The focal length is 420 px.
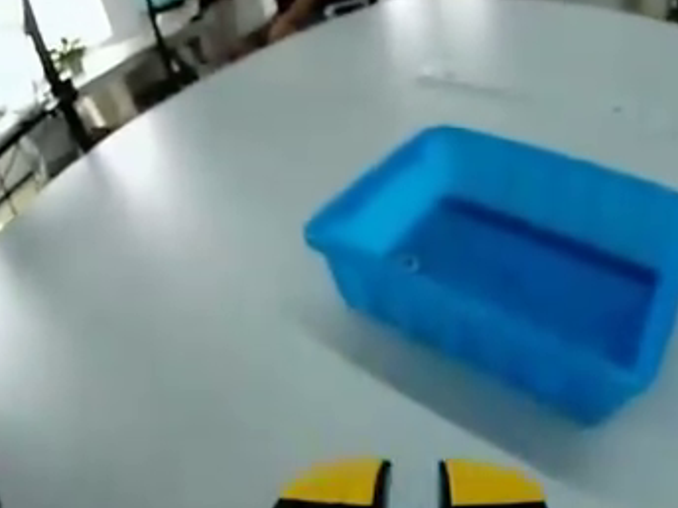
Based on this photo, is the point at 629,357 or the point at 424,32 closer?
the point at 629,357

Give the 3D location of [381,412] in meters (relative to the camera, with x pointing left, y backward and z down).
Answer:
(-0.018, -0.181, 0.072)

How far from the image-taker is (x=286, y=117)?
1.499 ft

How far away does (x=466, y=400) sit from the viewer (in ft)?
0.568

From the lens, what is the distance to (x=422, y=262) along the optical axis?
0.240m

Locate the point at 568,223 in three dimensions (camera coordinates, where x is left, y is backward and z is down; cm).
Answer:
(-13.2, -21.5, -1.8)

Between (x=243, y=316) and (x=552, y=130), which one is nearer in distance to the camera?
(x=243, y=316)

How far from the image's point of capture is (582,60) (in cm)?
43.2

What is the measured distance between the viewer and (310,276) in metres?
0.257

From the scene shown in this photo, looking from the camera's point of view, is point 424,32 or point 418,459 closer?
point 418,459

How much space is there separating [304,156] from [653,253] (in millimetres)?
292

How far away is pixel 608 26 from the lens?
1.768 ft

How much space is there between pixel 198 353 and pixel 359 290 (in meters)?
0.107

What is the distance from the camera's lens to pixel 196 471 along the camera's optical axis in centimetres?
17.9

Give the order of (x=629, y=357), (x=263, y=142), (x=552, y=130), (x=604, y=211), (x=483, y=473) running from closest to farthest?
(x=483, y=473)
(x=629, y=357)
(x=604, y=211)
(x=552, y=130)
(x=263, y=142)

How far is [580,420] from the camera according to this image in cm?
14.6

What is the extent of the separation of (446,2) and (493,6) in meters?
0.128

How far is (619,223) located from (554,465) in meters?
0.135

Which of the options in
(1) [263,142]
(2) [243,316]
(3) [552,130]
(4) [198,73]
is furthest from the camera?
(4) [198,73]

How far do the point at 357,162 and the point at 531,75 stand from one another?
250mm

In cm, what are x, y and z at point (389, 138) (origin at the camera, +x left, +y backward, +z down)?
(-4.3, -36.2, -10.3)

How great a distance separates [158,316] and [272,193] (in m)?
0.135

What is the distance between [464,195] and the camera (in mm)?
263
